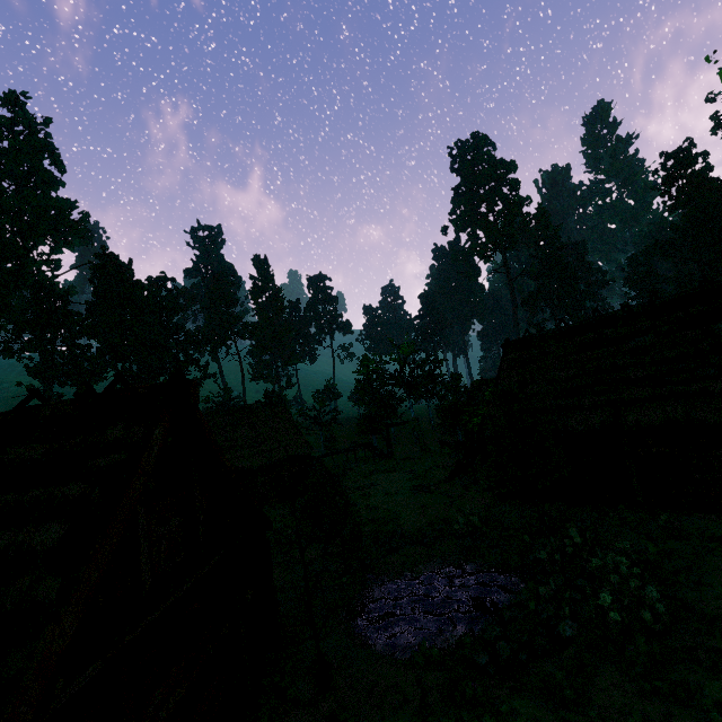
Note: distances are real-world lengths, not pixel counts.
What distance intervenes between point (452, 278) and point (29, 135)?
79.2 m

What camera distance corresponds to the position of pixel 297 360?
222 feet

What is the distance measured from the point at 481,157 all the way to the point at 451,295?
2687cm

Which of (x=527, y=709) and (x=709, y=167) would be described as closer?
(x=527, y=709)

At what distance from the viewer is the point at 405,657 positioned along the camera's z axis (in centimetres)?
976

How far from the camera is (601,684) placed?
7.54m

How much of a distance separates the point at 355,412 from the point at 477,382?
43513 millimetres

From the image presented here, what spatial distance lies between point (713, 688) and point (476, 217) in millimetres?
73488

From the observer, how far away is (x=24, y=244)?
164 feet

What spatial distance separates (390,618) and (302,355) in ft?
215

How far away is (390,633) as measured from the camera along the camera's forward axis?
11367mm

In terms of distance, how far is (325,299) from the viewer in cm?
7556

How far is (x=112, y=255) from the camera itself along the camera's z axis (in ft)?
158

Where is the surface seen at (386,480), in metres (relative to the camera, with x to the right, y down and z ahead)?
(1.90, 8.89, 26.95)

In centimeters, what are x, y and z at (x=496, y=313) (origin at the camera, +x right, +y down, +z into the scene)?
(2968, -1047, 7881)

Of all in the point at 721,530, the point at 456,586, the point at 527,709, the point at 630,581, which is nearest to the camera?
the point at 527,709

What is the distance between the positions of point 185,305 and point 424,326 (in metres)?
46.8

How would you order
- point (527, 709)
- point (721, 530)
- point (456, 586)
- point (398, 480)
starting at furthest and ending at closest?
1. point (398, 480)
2. point (456, 586)
3. point (721, 530)
4. point (527, 709)

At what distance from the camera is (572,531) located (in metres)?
12.6

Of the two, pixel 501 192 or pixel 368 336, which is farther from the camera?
pixel 368 336

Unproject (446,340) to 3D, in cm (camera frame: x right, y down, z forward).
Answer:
(1809, -443, 7669)

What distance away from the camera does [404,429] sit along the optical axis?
198 ft

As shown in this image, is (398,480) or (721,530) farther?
(398,480)
